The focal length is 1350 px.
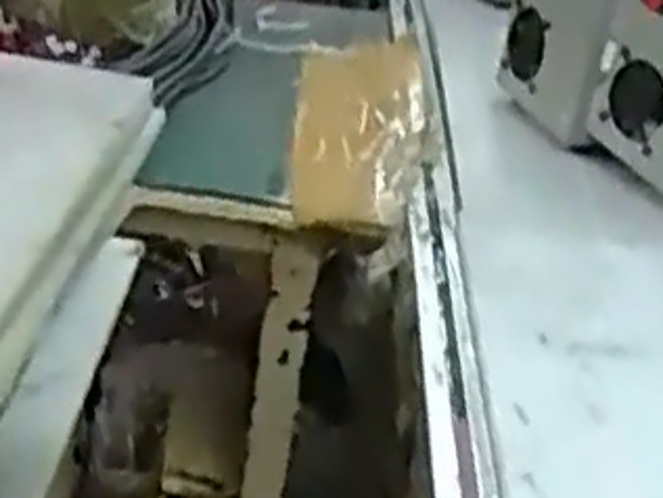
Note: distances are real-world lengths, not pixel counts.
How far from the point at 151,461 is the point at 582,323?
1.821 feet

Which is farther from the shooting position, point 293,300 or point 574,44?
point 574,44

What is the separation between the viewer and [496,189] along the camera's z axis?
1184 millimetres

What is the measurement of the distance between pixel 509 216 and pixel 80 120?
0.411 meters

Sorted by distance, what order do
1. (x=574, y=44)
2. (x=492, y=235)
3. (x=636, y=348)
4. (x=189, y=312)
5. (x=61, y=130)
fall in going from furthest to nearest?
(x=189, y=312), (x=574, y=44), (x=492, y=235), (x=636, y=348), (x=61, y=130)

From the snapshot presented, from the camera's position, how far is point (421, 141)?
1.210m

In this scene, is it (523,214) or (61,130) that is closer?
(61,130)

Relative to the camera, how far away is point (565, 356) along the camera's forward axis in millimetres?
872

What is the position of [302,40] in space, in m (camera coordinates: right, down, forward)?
(-0.033, -0.227, 1.511)

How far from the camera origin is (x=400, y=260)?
1.048 metres

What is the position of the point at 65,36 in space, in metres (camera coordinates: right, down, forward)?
(-0.257, -0.204, 1.324)

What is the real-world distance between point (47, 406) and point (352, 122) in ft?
1.891

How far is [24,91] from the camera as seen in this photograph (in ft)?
2.833

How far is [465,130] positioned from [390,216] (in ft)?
0.853

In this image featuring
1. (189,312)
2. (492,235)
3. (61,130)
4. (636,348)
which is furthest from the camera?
(189,312)

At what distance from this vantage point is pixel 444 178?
3.804 ft

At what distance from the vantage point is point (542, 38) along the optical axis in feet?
4.372

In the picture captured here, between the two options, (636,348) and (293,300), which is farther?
(293,300)

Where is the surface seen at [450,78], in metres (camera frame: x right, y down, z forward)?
(0.125, -0.177, 1.444)

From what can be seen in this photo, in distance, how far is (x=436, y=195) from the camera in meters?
1.121

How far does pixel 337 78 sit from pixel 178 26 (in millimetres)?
172

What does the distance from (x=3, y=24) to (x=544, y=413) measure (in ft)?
2.455

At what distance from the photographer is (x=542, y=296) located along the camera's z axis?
955 millimetres
